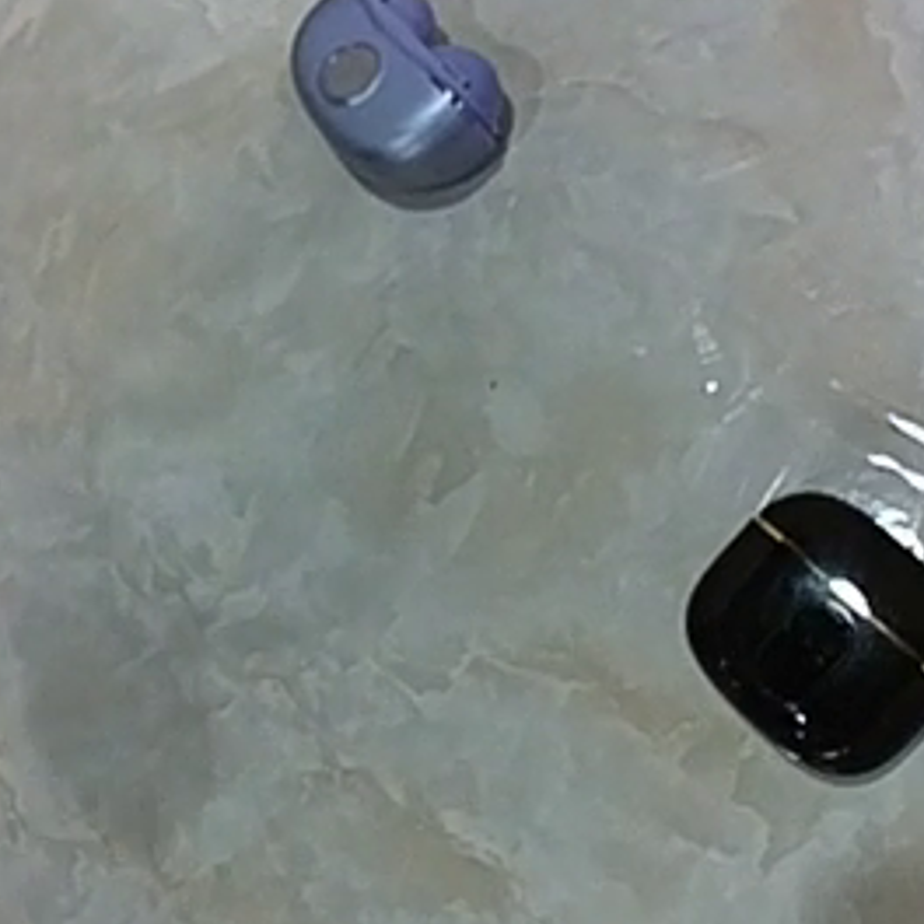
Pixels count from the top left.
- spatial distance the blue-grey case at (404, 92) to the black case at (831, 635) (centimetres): 15.5
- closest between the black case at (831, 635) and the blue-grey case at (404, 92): black case
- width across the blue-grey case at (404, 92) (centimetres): 3.9
